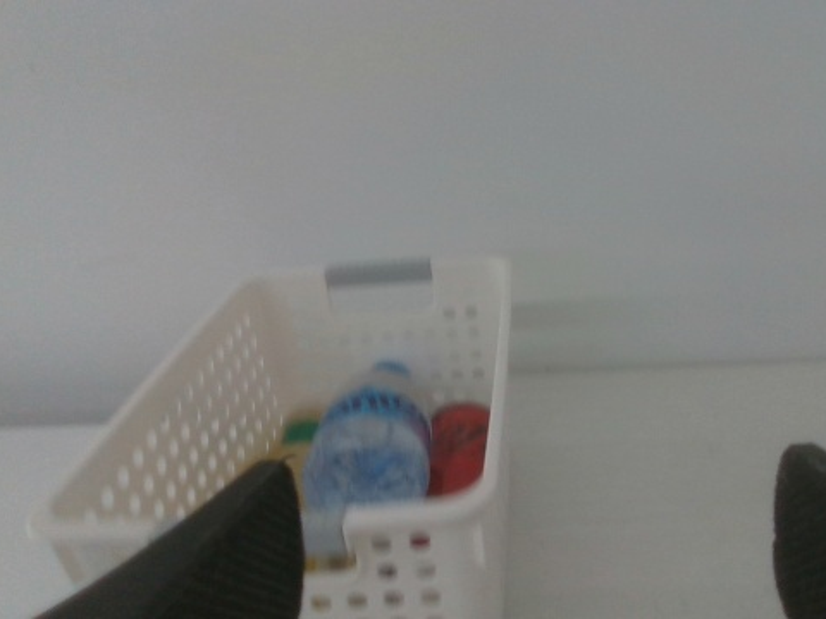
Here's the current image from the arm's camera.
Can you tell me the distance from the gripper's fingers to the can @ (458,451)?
Something like 35.8 centimeters.

